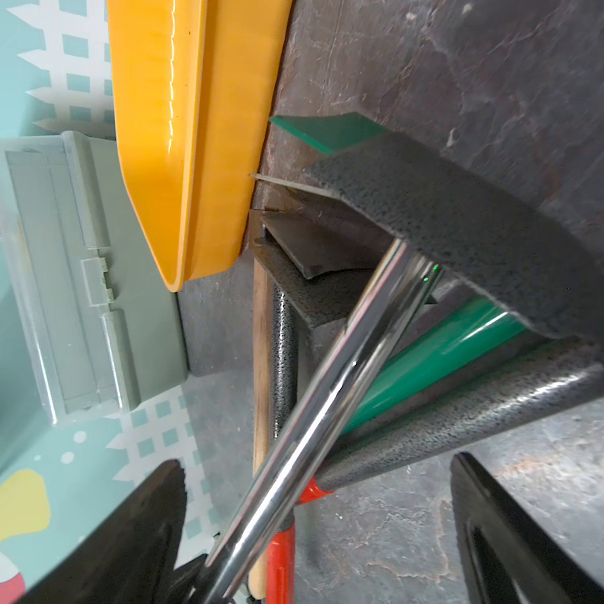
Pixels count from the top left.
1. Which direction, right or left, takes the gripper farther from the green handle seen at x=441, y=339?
Left
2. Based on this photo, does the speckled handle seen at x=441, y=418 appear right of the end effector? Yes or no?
Yes
